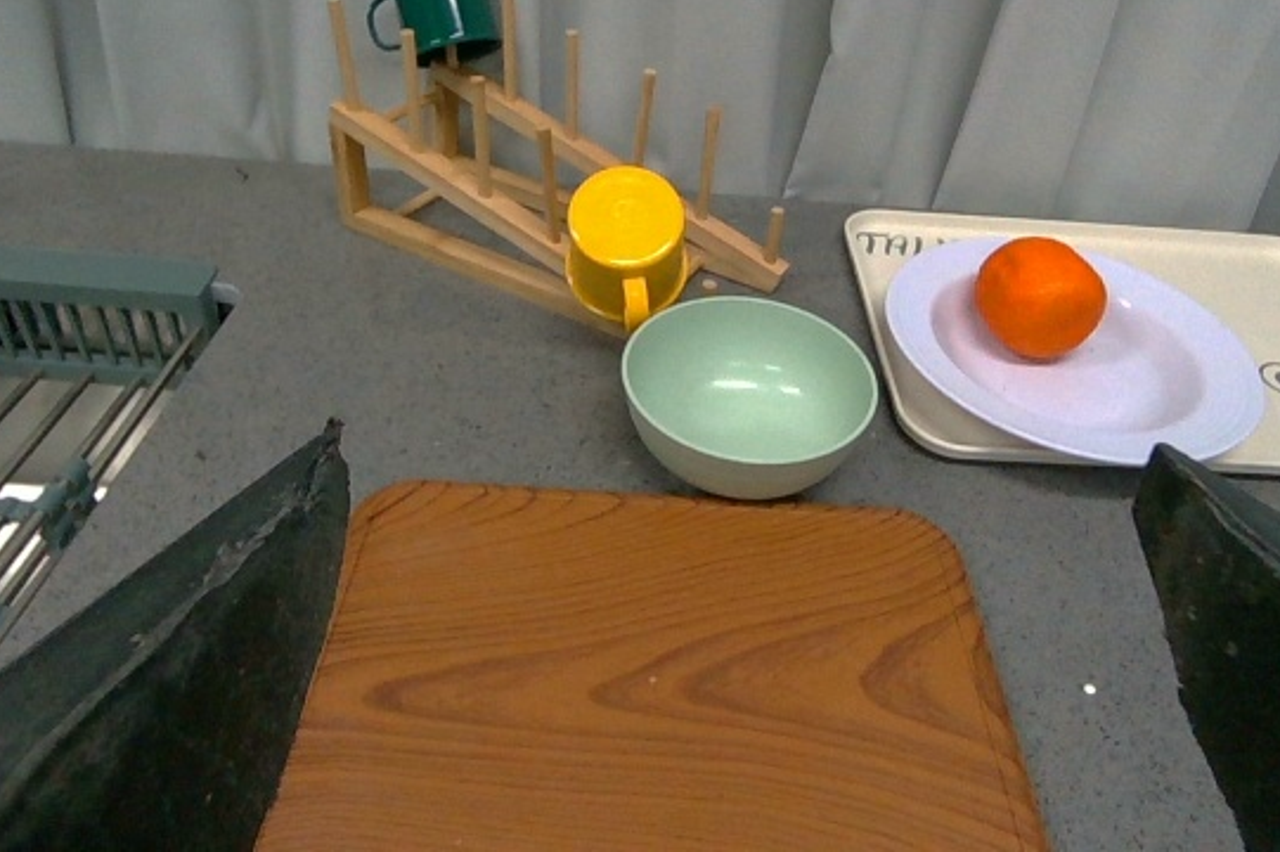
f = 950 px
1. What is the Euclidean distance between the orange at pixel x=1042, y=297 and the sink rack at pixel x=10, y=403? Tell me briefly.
Around 67.4 centimeters, point to point.
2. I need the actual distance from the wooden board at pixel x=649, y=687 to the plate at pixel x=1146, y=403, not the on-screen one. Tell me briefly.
Roughly 38.2 centimeters.
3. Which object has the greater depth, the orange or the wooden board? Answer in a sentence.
The orange, it's more distant.
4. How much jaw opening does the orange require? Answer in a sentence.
I'd say 7.7 centimeters.
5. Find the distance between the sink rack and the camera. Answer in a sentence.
It's about 62.6 centimeters away.
